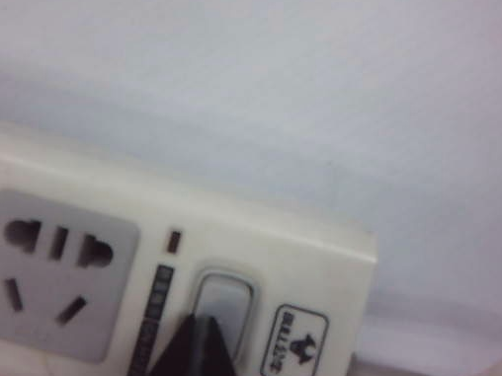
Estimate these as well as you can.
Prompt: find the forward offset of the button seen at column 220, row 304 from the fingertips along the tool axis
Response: 0.008 meters

